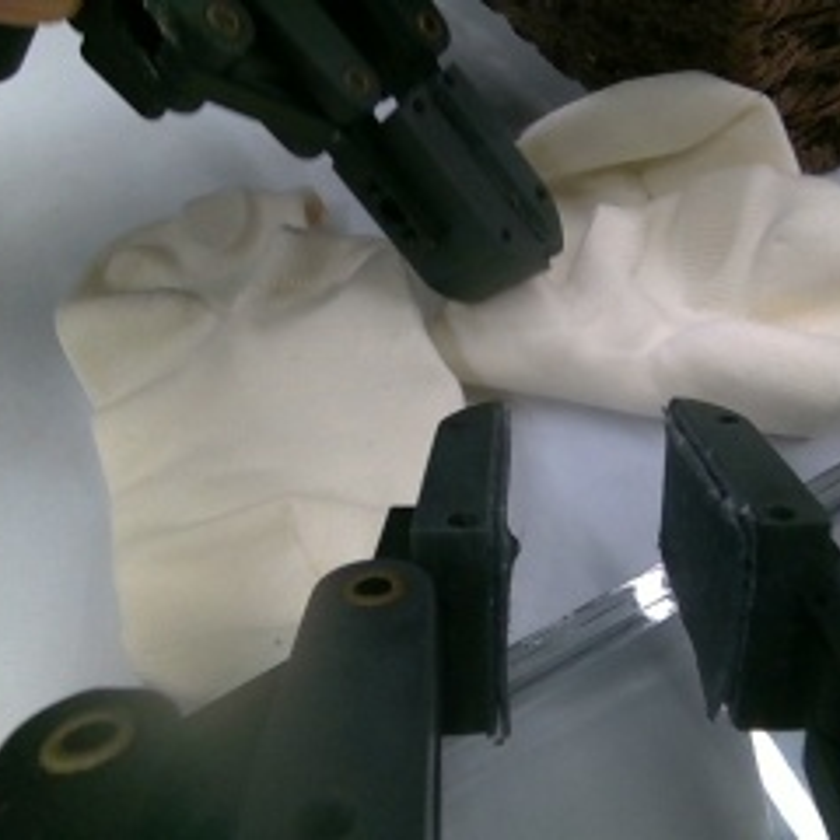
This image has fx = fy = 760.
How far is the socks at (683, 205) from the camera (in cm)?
14.6
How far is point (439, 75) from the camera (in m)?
0.14
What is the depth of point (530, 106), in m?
0.22
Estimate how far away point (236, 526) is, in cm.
13.8
